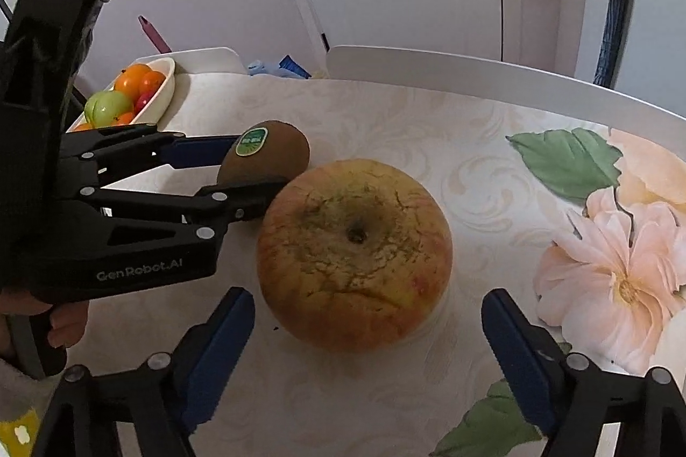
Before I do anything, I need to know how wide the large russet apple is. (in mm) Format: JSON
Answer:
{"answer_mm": 63}
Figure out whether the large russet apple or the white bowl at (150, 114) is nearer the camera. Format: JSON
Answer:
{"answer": "large russet apple"}
